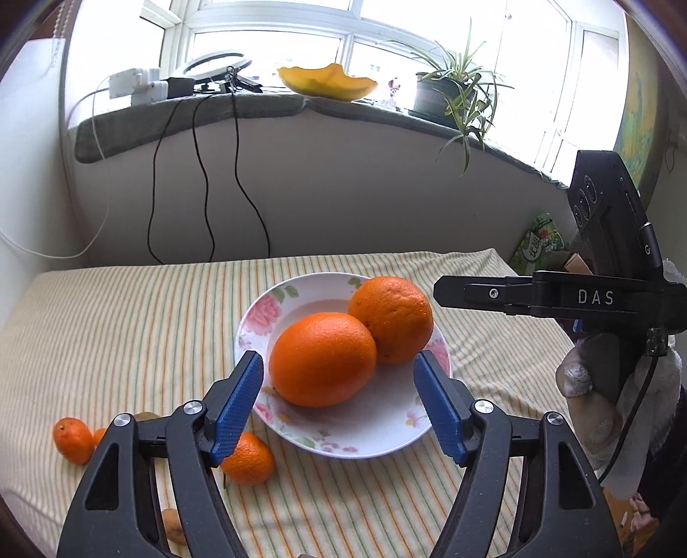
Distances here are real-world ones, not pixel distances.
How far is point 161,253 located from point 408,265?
0.44 m

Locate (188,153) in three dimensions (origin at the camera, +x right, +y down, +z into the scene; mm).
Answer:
(-235, -207, 328)

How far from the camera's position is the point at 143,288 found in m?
0.24

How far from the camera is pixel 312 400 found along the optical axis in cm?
16.3

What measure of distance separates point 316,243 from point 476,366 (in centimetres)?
39.0

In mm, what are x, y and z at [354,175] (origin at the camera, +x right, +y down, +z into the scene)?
(29, -199, 454)

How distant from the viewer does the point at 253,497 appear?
128mm

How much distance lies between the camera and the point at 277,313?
0.764 feet

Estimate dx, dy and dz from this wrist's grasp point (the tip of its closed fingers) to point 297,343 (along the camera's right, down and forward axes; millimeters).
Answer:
(-26, 3, 34)

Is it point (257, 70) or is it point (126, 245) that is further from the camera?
point (257, 70)

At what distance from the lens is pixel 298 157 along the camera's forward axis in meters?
0.40

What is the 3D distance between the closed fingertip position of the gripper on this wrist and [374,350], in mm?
54

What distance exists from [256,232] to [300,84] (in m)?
0.29

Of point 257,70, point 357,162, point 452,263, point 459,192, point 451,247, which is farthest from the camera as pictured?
point 257,70

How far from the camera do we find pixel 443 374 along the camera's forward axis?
0.288ft

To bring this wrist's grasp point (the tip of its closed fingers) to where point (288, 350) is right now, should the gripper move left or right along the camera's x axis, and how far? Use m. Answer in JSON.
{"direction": "left", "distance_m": 0.032}

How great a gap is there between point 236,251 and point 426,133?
434 millimetres

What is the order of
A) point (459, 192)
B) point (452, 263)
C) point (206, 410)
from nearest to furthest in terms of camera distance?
point (206, 410)
point (452, 263)
point (459, 192)

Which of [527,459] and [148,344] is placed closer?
[527,459]

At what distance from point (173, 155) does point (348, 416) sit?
1.407 feet

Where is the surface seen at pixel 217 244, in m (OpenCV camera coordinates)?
(-0.224, -0.076, 0.452)

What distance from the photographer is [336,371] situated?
160mm

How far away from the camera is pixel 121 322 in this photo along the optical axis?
0.20 meters

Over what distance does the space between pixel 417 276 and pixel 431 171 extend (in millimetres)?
277

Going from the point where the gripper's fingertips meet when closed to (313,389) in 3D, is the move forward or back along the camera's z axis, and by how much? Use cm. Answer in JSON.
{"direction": "forward", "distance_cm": 2.9}

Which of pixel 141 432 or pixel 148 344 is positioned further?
pixel 148 344

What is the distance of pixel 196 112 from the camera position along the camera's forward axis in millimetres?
295
